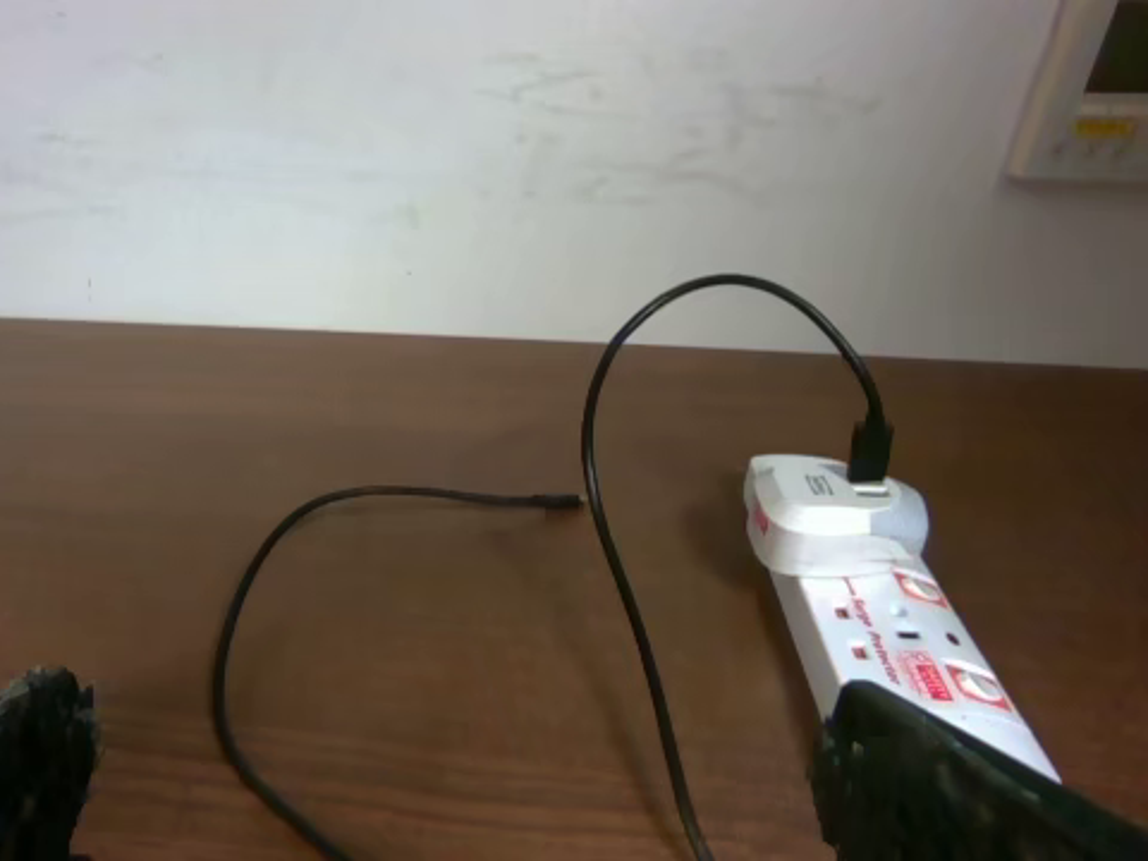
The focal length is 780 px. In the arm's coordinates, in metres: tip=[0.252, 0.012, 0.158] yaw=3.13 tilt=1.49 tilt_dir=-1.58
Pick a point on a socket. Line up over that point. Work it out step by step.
Socket: pixel (900, 644)
Where the gripper would land: below the picture
Gap right in the picture ≈ 0.169 m
Gap up in the picture ≈ 0.157 m
Picture right, in the arm's axes = (cos(yaw), sin(yaw)) = (cos(3.13), sin(3.13)) = (-1.000, 0.012)
Picture up, in the arm's axes = (-sin(yaw), cos(yaw)) = (-0.012, -1.000)
Move = gap right * picture right + gap up * picture up = 0.169 * (-1.000, 0.012) + 0.157 * (-0.012, -1.000) = (-0.171, -0.155) m
Target = tip + move = (0.252, 0.012) + (-0.171, -0.155) = (0.081, -0.143) m
Length of the move = sqrt((-0.171)^2 + (-0.155)^2) = 0.231 m
Lined up already (within 0.02 m)? 0.231 >= 0.02, so no
